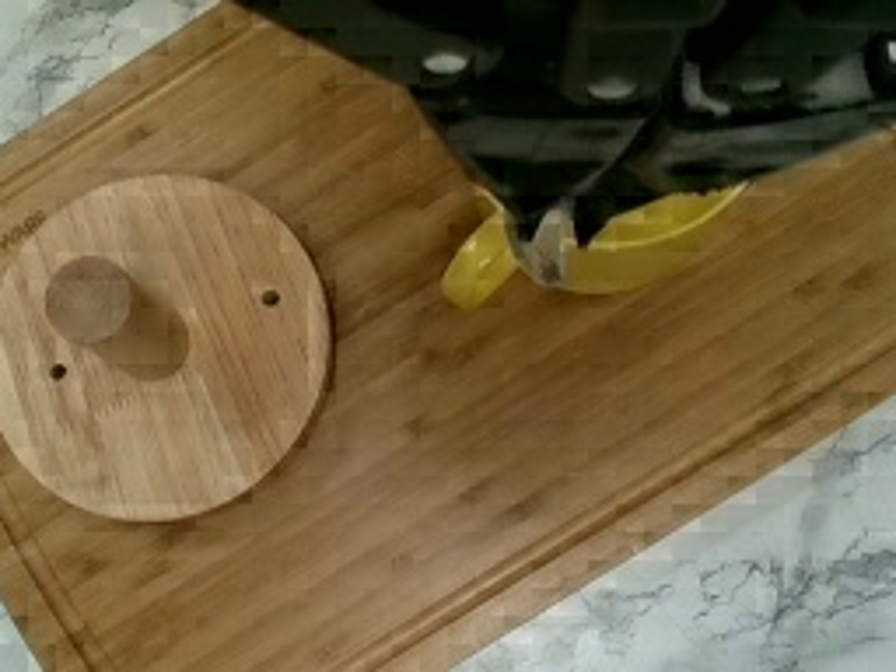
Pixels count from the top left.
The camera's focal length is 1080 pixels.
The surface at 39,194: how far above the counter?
0.016 m
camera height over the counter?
0.449 m
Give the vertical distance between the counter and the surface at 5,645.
0.000 m
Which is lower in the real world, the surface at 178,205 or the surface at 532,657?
The surface at 532,657
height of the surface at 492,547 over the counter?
0.016 m
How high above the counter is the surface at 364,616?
0.019 m
